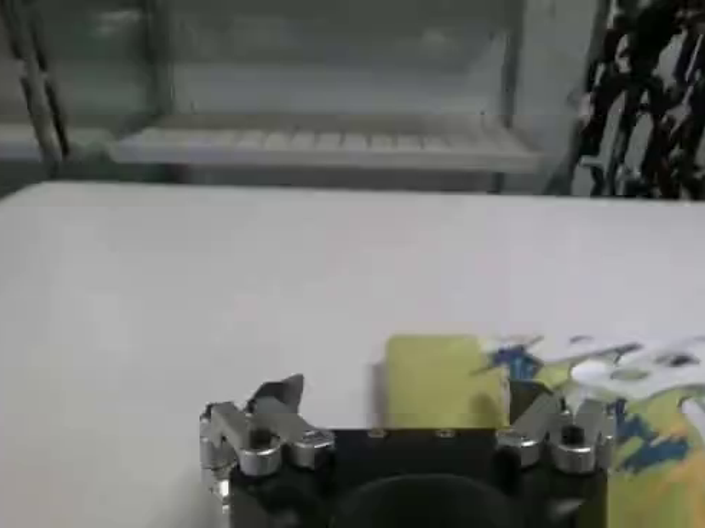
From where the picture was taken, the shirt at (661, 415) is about 0.221 m away.
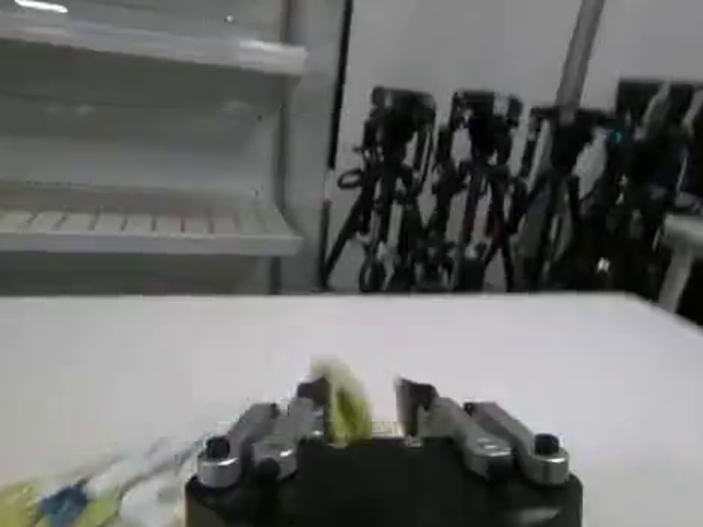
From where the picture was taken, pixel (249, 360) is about 0.457 m away.
